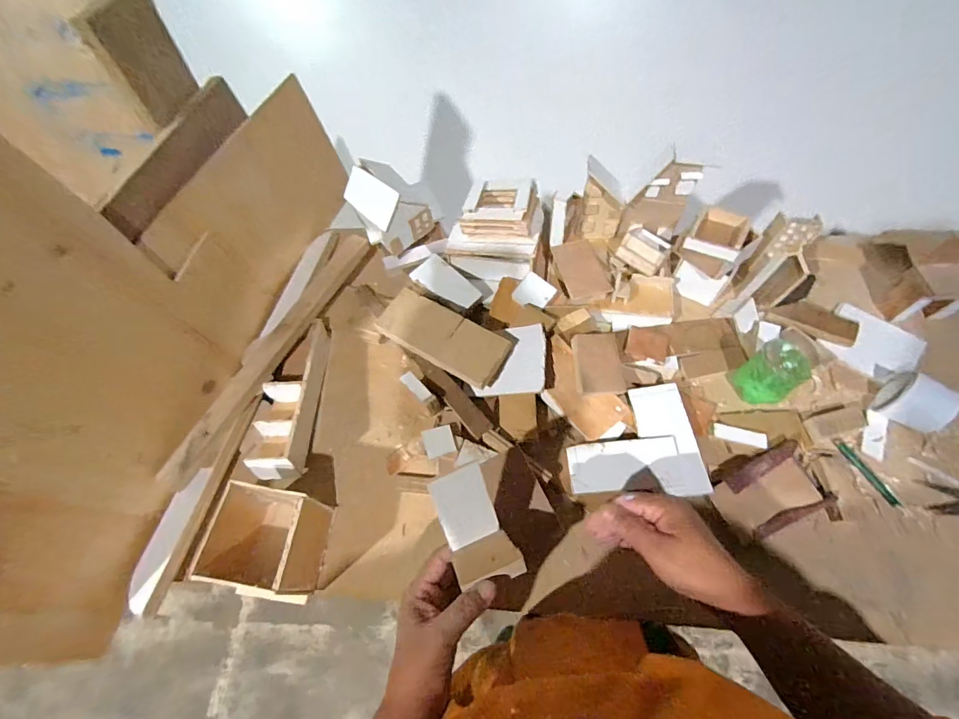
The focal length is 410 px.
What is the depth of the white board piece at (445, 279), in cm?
59.5
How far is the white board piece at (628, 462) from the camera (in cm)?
47.3
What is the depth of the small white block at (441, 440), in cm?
50.1
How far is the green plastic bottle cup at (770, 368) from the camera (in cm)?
50.0
